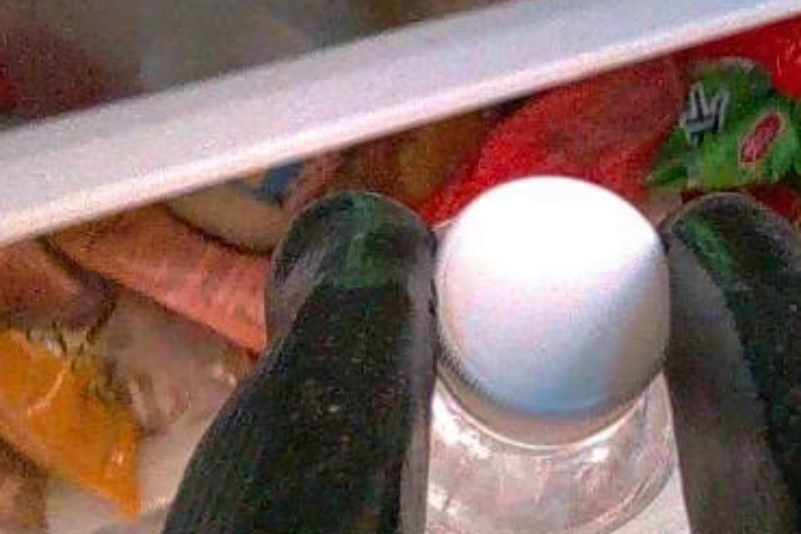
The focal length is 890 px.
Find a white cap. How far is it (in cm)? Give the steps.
Location: (553, 286)
Edges: (552, 178), (552, 442)
Size in pixels = 442 - 178 = 264 px
True size ~ 2.9 cm
Distance from the camera = focal length * true size / size in pixels = 890 * 2.9 / 264 = 9.8 cm
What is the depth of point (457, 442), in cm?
10.2
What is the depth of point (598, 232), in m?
0.098
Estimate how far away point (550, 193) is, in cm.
10.1
